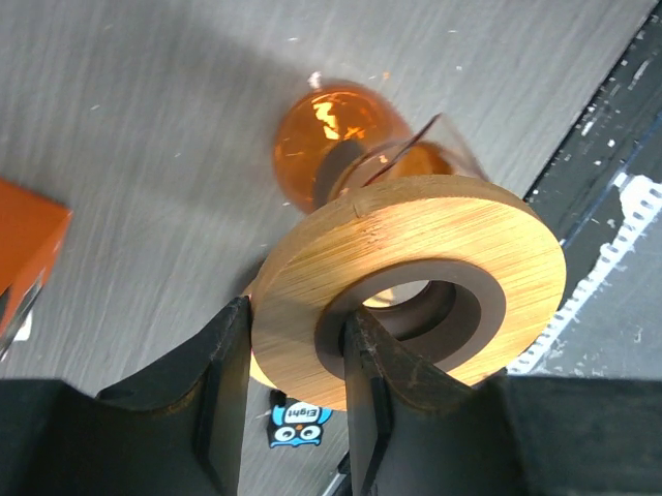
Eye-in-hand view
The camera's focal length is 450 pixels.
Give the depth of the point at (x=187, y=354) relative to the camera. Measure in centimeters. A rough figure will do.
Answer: About 9cm.
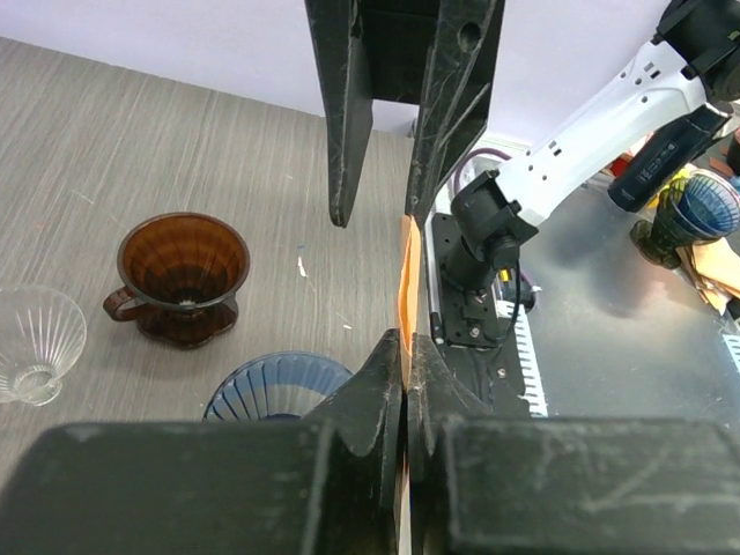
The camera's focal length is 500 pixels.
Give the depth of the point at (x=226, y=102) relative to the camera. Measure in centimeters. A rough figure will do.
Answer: About 71cm.
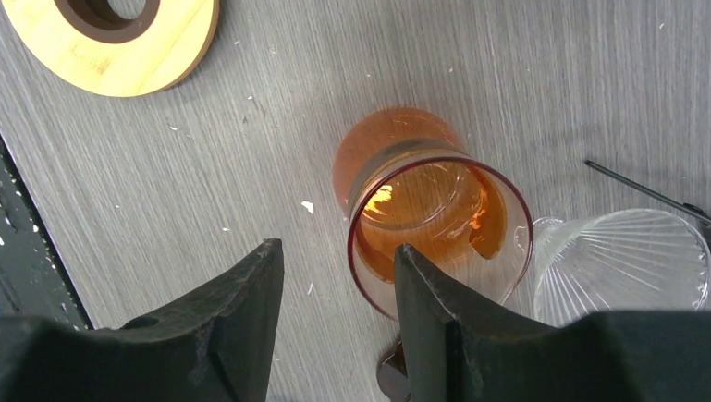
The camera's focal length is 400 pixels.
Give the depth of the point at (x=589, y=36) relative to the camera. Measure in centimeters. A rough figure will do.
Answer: About 25cm.
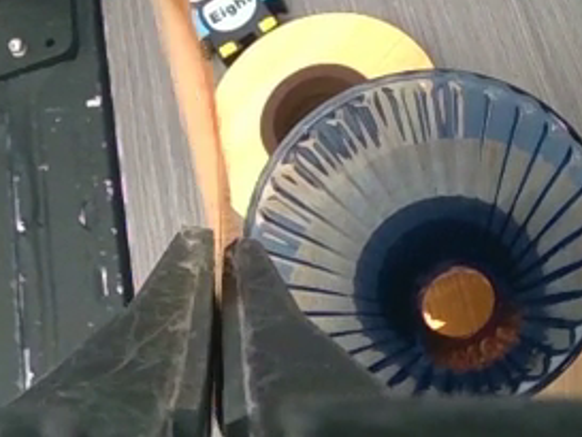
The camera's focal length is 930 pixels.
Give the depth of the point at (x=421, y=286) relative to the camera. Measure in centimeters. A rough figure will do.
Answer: About 31cm.
